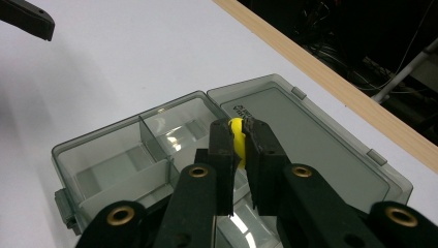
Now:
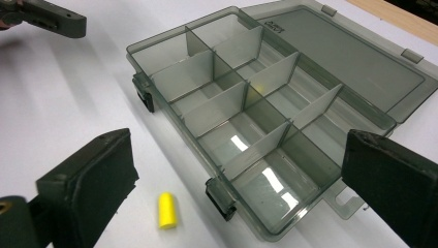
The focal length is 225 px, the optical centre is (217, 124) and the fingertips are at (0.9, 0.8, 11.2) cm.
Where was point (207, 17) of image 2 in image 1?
[167, 104]
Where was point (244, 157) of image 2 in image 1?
out of view
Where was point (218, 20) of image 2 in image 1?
[181, 104]
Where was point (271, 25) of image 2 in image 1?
[237, 108]
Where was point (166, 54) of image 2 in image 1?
[115, 142]
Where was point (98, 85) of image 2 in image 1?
[9, 182]
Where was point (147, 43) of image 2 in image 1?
[83, 140]
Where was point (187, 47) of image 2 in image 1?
[140, 134]
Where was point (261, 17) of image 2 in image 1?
[229, 99]
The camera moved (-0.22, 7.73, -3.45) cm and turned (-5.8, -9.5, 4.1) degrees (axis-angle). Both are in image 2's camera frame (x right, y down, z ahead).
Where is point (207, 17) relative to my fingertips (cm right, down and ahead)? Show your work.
Same point in image 1: (167, 104)
Lens distortion: small
With the camera's turn undone = (167, 104) rotated by (5.8, 9.5, -4.1) degrees = (203, 84)
Disparity in y = 84 - 17 = 67 px
Pixels from centre = 84 - 124 = -40 px
Depth = (focal length * move down - pixels from centre * move ahead) / disparity = (225 * 7.73 - (-40) * (-3.45)) / 67 = (1739.25 - 138) / 67 = 1601.25 / 67 = 23.9 cm
Right of the camera: about -1.2 cm
Down from the camera: about -11.5 cm
Offset = (right, down, depth) - fingertips = (-1.2, -11.5, 23.9) - (0.9, 0.8, 11.2) = (-2.1, -12.3, 12.7) cm
Would closing now pinch that exact spot? no
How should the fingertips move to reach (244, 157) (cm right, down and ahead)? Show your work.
Same point in image 1: out of view, so can't triangulate
Estimated depth: about 15.4 cm
Right of the camera = (x - centre x) * depth / focal length = (244 - 217) * 15.4 / 225 = 1.8 cm
Down from the camera = (y - centre y) * depth / focal length = (157 - 124) * 15.4 / 225 = 2.3 cm
Offset = (right, down, depth) - fingertips = (1.8, 2.3, 15.4) - (0.9, 0.8, 11.2) = (0.9, 1.5, 4.2) cm
Would closing now pinch that exact spot? no
